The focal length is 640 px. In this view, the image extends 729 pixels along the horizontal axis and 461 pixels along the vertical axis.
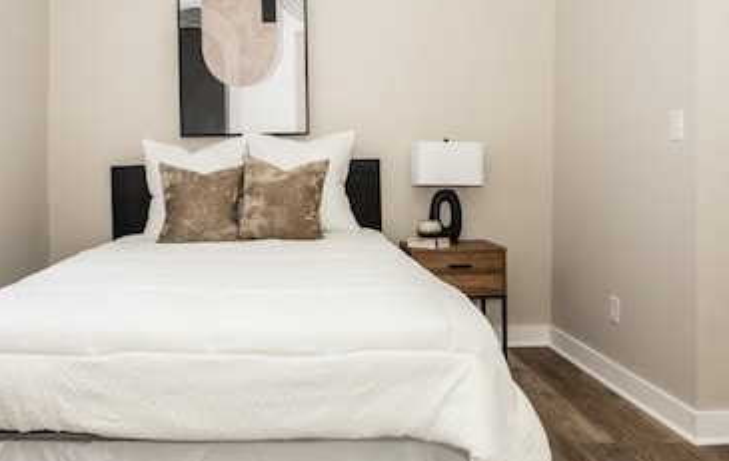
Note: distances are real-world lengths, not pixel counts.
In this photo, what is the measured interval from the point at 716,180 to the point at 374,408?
68.3 inches

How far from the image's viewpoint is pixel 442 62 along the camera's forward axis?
3.76 m

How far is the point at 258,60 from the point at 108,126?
0.96 metres

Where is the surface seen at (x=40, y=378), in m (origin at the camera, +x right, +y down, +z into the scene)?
(-0.76, 0.35, 1.44)

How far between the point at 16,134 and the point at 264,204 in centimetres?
138

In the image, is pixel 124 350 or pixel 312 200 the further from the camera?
pixel 312 200

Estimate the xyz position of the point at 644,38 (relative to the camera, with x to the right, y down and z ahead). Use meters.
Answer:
(1.19, -0.83, 2.85)

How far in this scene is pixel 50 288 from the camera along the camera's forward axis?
1.75 meters

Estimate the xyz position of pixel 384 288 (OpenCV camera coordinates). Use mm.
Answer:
(51, 163, 1812)

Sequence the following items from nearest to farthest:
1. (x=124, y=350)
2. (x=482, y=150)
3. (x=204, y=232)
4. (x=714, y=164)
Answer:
1. (x=124, y=350)
2. (x=714, y=164)
3. (x=204, y=232)
4. (x=482, y=150)

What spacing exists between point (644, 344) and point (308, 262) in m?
1.58

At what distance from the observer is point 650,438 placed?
2.54m

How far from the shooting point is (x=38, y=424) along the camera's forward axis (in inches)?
57.1

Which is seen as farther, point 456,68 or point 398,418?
point 456,68

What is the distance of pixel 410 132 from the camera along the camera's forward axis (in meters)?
3.77

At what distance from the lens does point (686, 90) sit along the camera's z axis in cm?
256

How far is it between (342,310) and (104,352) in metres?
0.58

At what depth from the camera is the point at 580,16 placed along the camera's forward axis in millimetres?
3454

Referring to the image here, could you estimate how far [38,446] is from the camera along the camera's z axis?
1525mm

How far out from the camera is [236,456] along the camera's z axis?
1563 millimetres

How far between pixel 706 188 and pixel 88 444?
2282 mm

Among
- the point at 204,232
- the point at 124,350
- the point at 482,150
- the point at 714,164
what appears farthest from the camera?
the point at 482,150

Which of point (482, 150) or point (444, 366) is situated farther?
point (482, 150)
